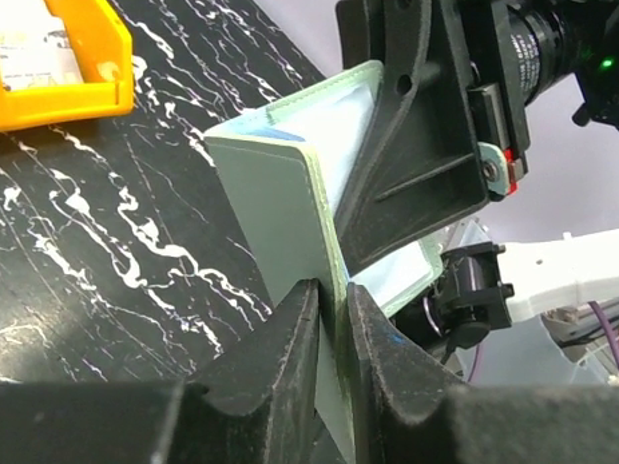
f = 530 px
> In terms of distance to the camera, which is greater: the spot at pixel (574, 185) or the spot at pixel (306, 178)?
The spot at pixel (574, 185).
> In terms of distance to the camera, which is greater: the spot at pixel (481, 403) or the spot at pixel (376, 328)?
The spot at pixel (376, 328).
> In terms of distance to the camera, which is greater: the spot at pixel (440, 270) or the spot at pixel (459, 326)?
The spot at pixel (459, 326).
